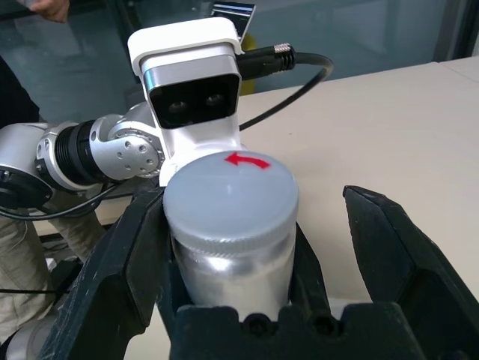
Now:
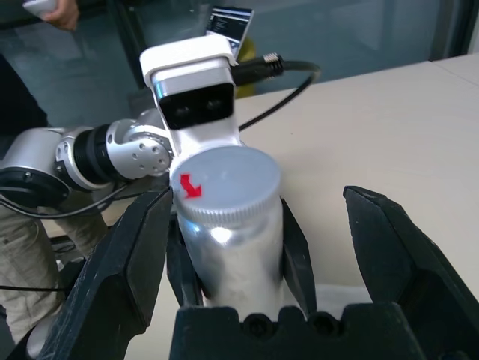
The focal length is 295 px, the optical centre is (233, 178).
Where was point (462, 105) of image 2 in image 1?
[471, 106]
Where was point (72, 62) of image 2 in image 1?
[69, 57]
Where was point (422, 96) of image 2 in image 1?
[429, 97]
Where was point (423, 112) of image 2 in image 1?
[430, 113]
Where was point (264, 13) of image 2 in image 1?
[266, 12]
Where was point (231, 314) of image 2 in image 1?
on the gripper
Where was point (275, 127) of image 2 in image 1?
[275, 126]
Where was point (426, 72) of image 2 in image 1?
[432, 73]
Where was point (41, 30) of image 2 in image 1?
[40, 23]
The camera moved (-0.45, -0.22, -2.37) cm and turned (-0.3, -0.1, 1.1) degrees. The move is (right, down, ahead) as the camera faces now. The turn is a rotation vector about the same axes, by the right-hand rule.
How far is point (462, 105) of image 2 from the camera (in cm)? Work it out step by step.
Match in image 1: (471, 106)
Lens distortion: too large to triangulate
Depth ~ 51.0 cm
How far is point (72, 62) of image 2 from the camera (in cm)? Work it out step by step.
Match in image 1: (69, 57)
Lens distortion: small
Corrected for the turn = (69, 57) rotated by (0.3, 0.1, -1.1) degrees = (67, 58)
Disparity in x = 67 - 72 = -5 px, too small to triangulate
Depth ~ 119.7 cm
